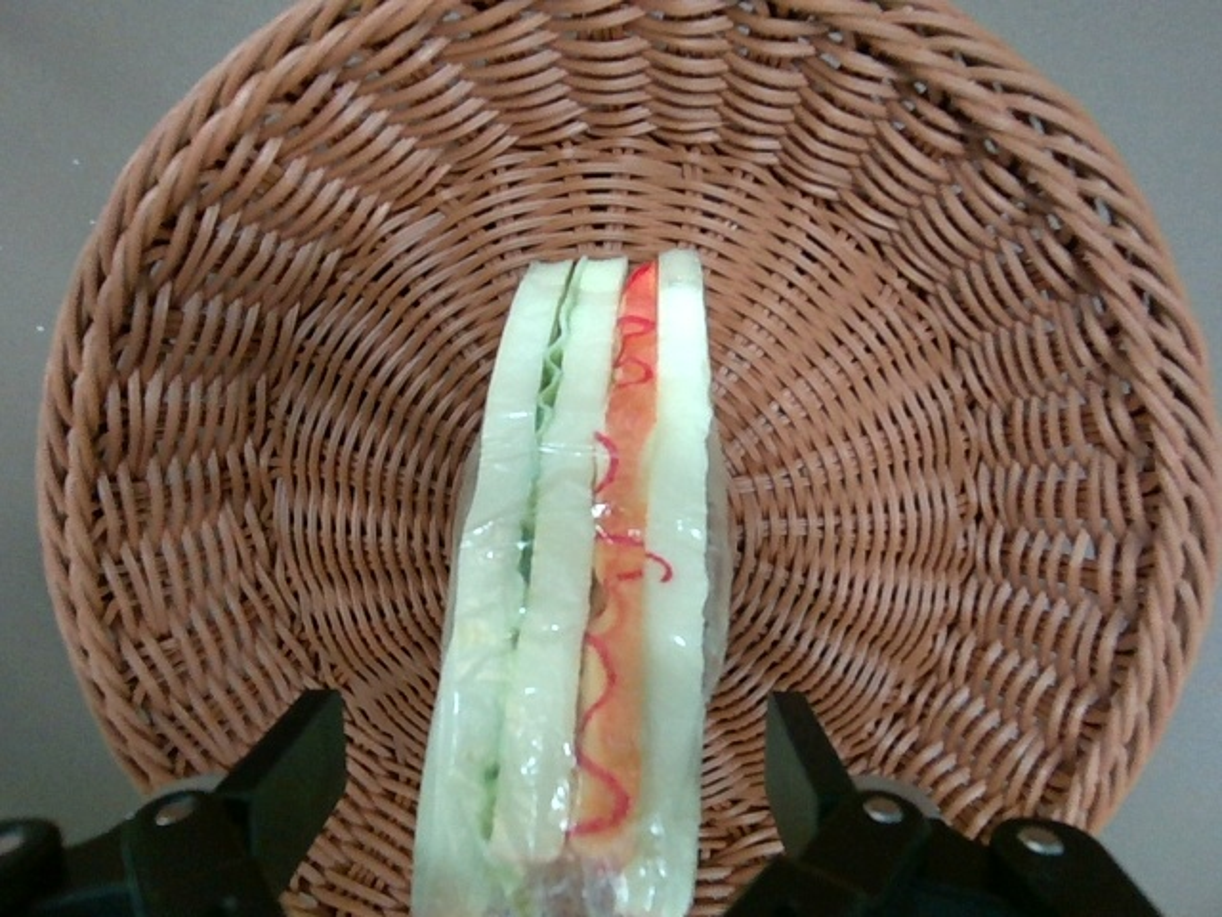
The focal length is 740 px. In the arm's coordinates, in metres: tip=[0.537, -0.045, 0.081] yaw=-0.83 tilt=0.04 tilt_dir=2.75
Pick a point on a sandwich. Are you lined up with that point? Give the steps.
Sandwich: pixel (583, 633)
Going straight down, the gripper lands at: (561, 705)
Gap right in the image ≈ 0.007 m
Gap up in the image ≈ 0.026 m
Image right, in the arm's axes = (cos(yaw), sin(yaw)) = (cos(-0.83), sin(-0.83)) = (0.675, -0.738)
Image up, in the arm's axes = (-sin(yaw), cos(yaw)) = (0.738, 0.675)
Move = gap right × image right + gap up × image up = 0.007 × (0.675, -0.738) + 0.026 × (0.738, 0.675) = (0.024, 0.012) m
New position = tip + move = (0.537, -0.045) + (0.024, 0.012) = (0.561, -0.033) m
Distance to move = √(0.024² + 0.012²) = 0.027 m
Lined up (within 0.02 m)? 0.027 ≥ 0.02, so no
